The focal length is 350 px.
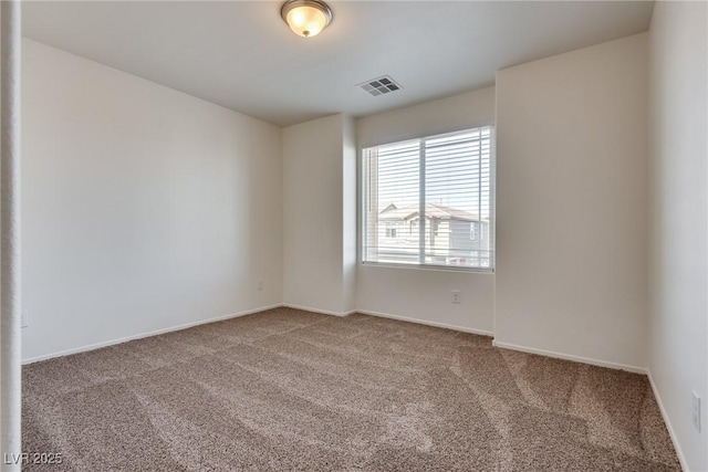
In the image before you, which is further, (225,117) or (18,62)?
(225,117)

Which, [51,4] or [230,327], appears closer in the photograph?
[51,4]

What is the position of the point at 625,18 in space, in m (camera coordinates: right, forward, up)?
(1.85, 2.36, 1.48)

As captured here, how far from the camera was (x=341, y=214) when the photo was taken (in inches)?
167

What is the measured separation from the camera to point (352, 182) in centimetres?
436

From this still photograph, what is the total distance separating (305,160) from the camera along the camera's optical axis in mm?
4562

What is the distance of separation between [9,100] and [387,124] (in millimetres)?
3979

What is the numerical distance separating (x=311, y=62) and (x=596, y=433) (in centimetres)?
323

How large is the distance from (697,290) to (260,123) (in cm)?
440

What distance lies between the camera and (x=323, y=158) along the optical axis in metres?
4.38

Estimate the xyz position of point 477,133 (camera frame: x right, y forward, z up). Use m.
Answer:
(1.27, 3.55, 1.06)

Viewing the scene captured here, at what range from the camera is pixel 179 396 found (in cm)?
214

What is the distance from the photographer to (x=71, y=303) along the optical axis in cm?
287

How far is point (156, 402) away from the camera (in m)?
2.05

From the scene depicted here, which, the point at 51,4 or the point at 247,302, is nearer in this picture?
the point at 51,4

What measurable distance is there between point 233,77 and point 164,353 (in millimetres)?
2562

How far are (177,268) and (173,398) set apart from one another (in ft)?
5.98

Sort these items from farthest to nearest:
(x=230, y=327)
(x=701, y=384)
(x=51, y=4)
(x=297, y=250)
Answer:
1. (x=297, y=250)
2. (x=230, y=327)
3. (x=51, y=4)
4. (x=701, y=384)

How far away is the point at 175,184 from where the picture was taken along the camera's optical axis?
3605 millimetres

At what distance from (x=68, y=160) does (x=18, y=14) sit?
303 cm

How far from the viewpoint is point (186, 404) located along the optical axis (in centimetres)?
204

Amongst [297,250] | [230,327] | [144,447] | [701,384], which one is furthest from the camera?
[297,250]

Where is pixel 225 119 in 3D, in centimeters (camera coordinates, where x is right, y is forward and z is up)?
(-152, 409, 137)
